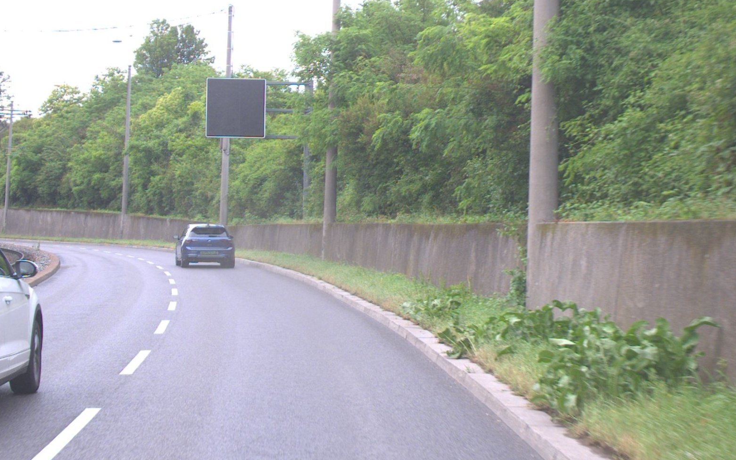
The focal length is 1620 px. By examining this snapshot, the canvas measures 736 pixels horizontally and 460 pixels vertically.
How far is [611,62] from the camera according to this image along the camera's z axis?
2059 cm

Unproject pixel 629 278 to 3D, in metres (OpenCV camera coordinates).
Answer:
(2.57, 0.48, 15.95)

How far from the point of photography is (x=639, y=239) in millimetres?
15816

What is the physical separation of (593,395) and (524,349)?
408 centimetres

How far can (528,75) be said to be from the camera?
23412 mm

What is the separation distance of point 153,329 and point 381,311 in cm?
564

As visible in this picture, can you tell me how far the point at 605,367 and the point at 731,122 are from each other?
5.30m

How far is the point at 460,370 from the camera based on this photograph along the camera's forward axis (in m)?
16.5

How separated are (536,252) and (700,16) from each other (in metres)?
3.72

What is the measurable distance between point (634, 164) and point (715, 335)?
6801mm

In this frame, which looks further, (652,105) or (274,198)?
(274,198)

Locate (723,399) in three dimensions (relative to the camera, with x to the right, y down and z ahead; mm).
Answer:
(2502, 1185, 11420)

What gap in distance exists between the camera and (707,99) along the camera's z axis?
15976mm

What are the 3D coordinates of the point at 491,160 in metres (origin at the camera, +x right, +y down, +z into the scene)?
(2.44, -1.37, 32.02)

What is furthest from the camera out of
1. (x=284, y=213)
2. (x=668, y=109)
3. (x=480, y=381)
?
(x=284, y=213)

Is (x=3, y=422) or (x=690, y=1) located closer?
(x=3, y=422)

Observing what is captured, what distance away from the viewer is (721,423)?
32.7 feet

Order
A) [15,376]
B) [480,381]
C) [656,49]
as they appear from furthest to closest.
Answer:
[656,49] → [480,381] → [15,376]

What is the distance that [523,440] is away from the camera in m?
11.4

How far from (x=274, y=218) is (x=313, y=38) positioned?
824 inches

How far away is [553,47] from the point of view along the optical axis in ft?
68.5

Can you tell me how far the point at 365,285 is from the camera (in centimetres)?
3283

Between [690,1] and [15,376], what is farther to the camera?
[690,1]
